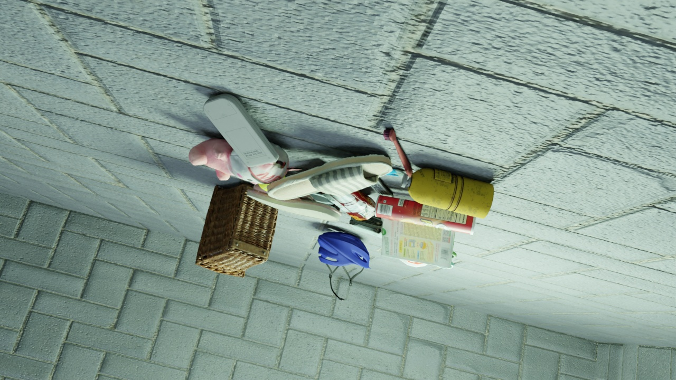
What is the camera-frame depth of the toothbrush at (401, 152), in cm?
86.8
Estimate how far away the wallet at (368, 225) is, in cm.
138.3
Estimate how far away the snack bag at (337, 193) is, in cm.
112.1
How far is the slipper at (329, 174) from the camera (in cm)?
96.1
